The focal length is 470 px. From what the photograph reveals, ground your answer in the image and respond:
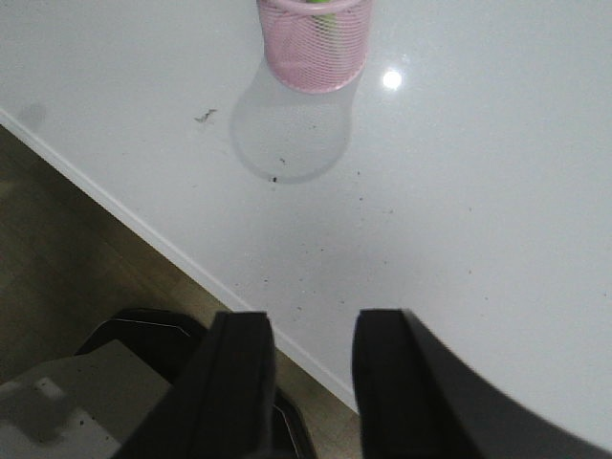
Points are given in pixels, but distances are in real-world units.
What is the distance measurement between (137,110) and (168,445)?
337 millimetres

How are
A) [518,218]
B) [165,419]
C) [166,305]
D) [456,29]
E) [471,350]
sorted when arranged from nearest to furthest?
[165,419], [471,350], [518,218], [456,29], [166,305]

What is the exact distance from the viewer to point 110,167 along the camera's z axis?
0.354 meters

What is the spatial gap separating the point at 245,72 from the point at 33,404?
0.570 meters

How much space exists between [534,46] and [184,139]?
0.920 ft

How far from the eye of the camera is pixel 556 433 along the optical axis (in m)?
0.070

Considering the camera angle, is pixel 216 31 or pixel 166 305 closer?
pixel 216 31

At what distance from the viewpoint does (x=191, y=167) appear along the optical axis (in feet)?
1.157

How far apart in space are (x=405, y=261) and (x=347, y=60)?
0.150 meters

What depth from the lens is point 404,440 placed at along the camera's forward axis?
0.248ft

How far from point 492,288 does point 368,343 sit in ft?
0.818

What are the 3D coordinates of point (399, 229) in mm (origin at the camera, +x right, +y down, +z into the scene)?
(64, 7, 334)

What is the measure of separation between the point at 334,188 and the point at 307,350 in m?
0.116

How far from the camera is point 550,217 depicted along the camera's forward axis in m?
0.332

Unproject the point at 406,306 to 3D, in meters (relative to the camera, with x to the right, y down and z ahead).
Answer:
(0.066, 0.059, 0.320)

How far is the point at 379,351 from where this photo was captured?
0.318 ft

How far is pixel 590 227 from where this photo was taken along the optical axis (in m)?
0.329

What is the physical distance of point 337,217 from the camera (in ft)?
1.110

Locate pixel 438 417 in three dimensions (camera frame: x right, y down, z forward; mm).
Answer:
(21, 33, 79)

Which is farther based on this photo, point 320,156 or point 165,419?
point 320,156

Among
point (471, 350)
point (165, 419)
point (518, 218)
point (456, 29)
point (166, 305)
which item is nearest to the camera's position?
point (165, 419)

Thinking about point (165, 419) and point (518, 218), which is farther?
point (518, 218)

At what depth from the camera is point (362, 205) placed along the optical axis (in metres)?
0.340
